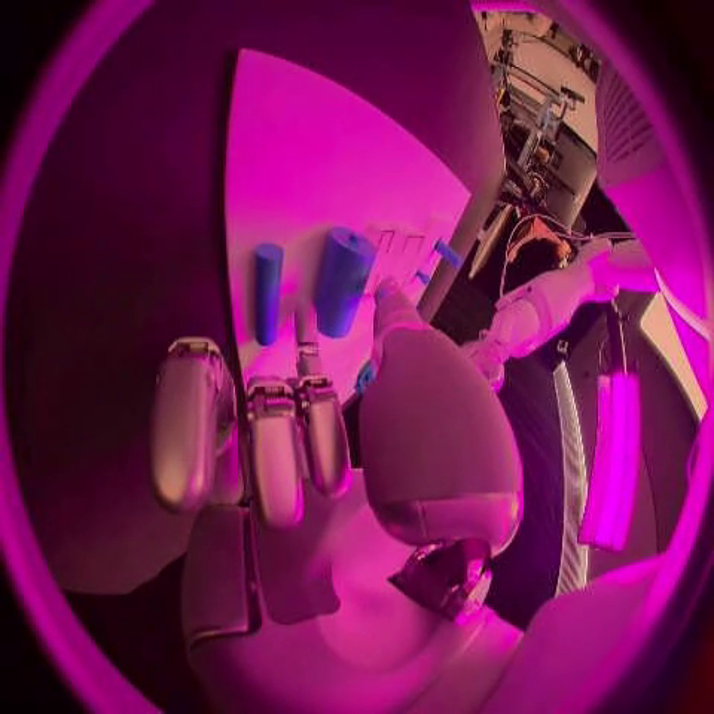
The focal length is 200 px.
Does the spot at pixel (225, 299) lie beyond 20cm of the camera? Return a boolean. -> False
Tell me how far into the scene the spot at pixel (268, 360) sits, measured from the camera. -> 15.4cm.
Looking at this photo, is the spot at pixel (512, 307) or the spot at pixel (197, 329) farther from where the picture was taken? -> The spot at pixel (512, 307).
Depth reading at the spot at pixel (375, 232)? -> 14.6cm.
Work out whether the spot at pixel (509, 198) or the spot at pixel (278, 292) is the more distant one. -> The spot at pixel (509, 198).
